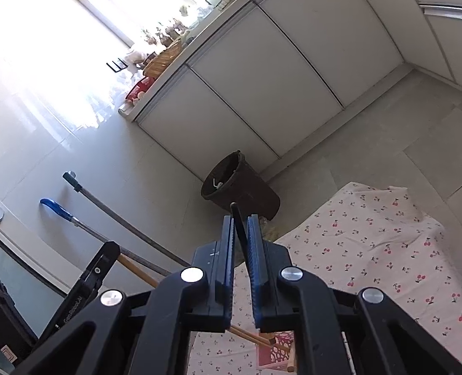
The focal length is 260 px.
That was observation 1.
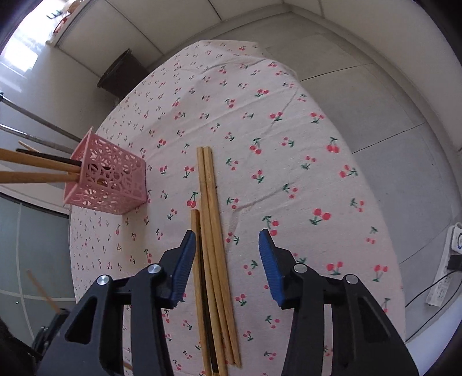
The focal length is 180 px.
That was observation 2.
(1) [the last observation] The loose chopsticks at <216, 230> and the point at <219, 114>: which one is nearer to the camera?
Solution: The loose chopsticks at <216, 230>.
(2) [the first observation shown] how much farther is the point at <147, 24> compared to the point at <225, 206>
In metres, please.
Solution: 0.334 meters.
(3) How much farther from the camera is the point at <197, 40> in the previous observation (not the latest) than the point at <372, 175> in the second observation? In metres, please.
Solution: 0.638 meters.
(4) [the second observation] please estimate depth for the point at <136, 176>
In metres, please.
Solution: 0.217 meters.
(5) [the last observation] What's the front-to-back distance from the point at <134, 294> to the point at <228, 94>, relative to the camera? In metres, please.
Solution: 0.153 meters.
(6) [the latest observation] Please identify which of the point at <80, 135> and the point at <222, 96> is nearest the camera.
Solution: The point at <222, 96>.
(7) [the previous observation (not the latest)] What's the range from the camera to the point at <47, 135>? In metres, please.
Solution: 0.763 meters.
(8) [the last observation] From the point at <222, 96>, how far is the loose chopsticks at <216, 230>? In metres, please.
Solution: 0.168 meters.
